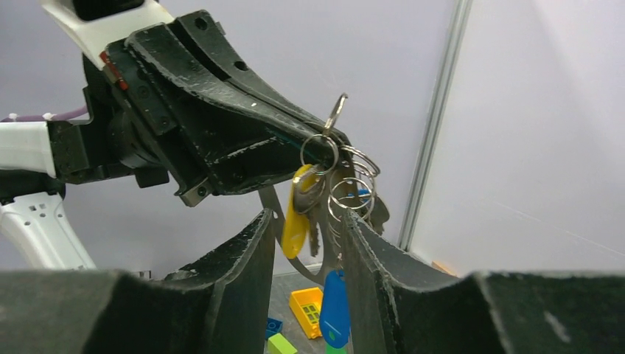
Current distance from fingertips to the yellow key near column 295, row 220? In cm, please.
1.1
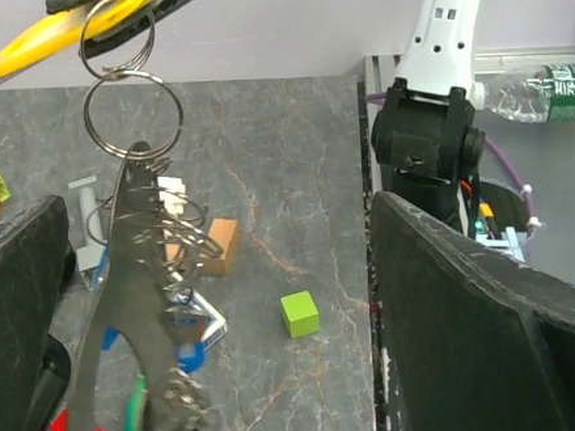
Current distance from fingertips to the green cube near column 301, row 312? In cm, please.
34.7
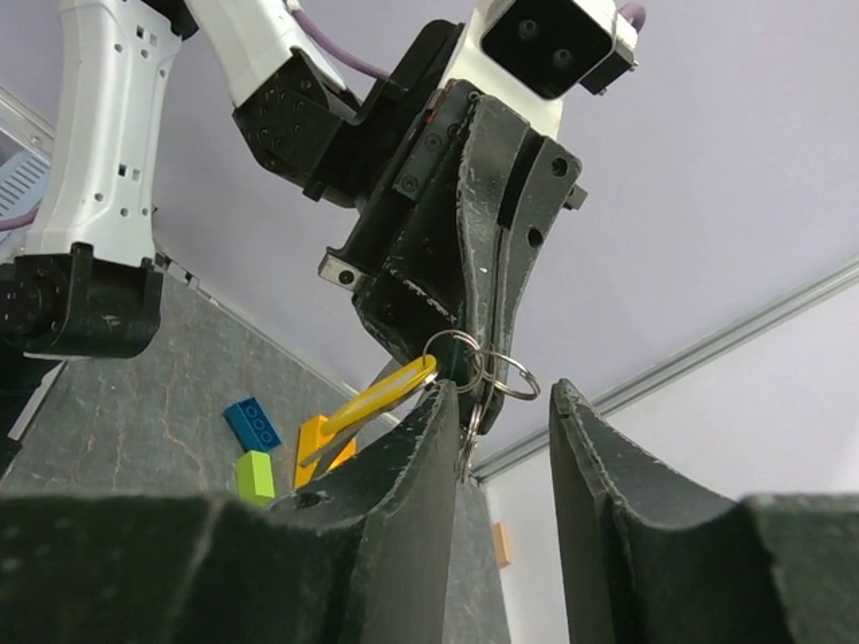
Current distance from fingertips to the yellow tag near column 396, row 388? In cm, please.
4.9
